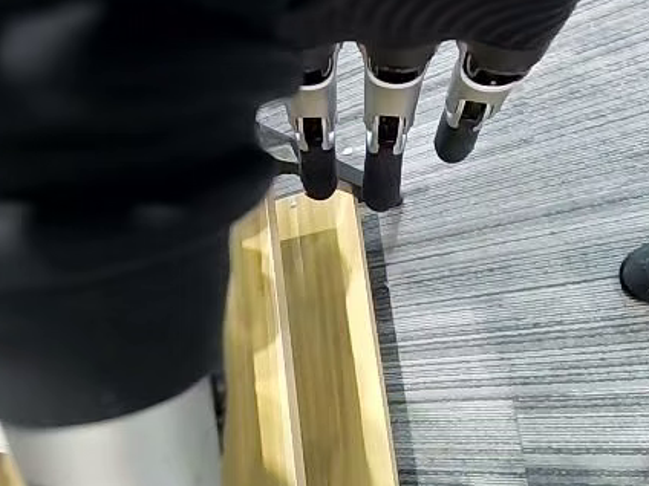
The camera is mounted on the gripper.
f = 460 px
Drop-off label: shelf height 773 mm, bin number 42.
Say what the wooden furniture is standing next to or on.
The wooden furniture is on the carpet.
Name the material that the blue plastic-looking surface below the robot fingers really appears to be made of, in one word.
Wood
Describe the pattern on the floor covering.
Thin, streaky lines
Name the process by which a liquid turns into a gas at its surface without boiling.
Evaporation
Along the viewing direction, how far away is the grey carpet at (x=564, y=214)? Round it. Use a full sentence.
The distance between the camera and the grey carpet at (x=564, y=214) comes out to 0.51 m.
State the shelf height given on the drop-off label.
The shelf height is 773 mm.
